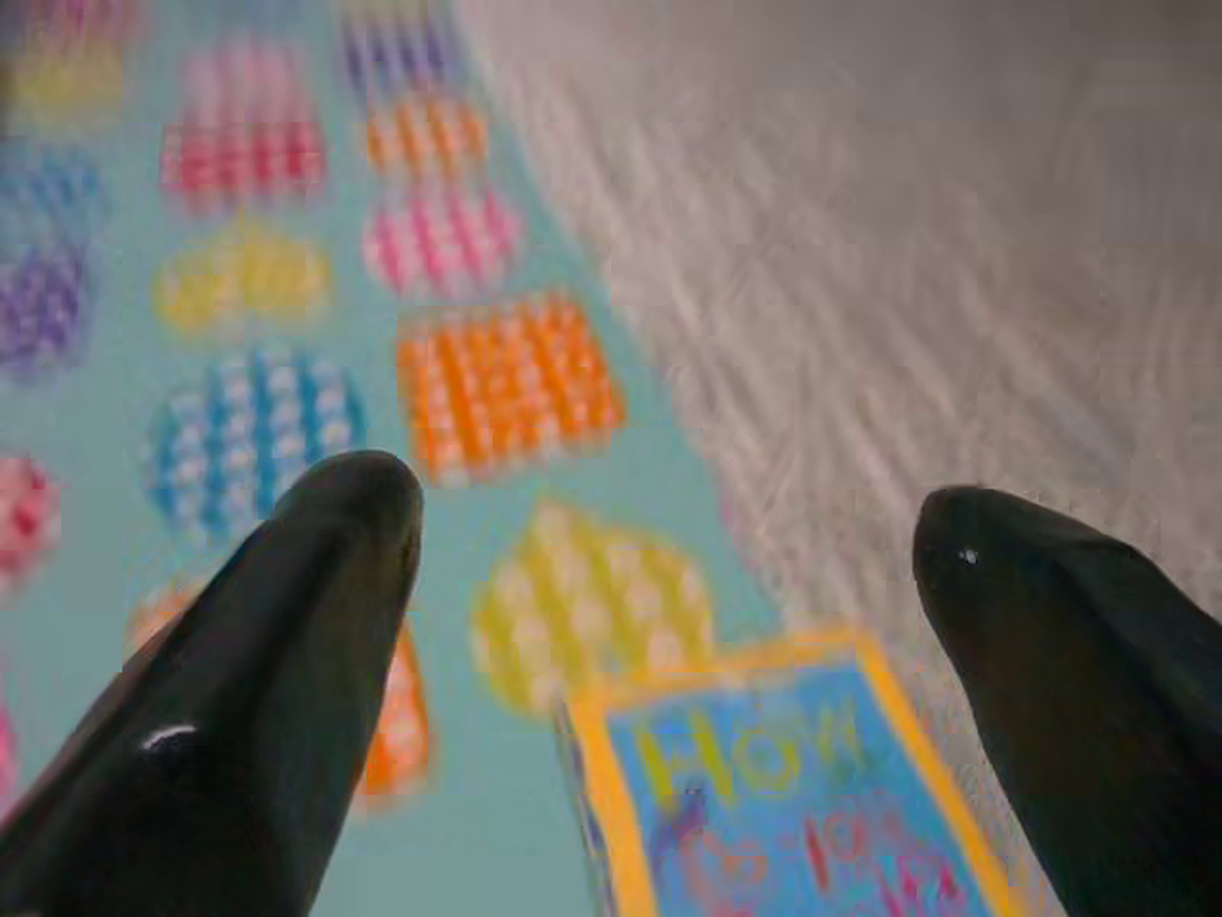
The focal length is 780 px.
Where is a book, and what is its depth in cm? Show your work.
Pixel: (802, 801)
Edge pixels: (581, 771), (948, 771)
Size in the image = 948 - 581 = 367 px
Actual size ≈ 15.8 cm
Distance from the camera = focal length × actual size / size in the image = 780 × 15.8 / 367 = 33.6 cm
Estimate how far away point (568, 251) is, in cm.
57.8
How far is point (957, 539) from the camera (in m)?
0.09
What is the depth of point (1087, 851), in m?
0.07
